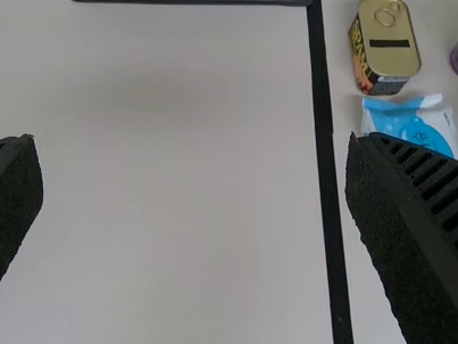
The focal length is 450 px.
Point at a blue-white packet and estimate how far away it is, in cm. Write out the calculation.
Position in the image: (423, 121)
Edges: (361, 125), (454, 125)
Size in pixels = 454 − 361 = 93 px
True size ≈ 8.4 cm
Depth = focal length × true size ÷ size in pixels = 450 × 8.4 ÷ 93 = 40.6 cm
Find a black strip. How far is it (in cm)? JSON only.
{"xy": [317, 43], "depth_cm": 52.1}
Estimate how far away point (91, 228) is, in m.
0.43
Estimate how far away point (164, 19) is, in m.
0.53
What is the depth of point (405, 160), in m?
0.10
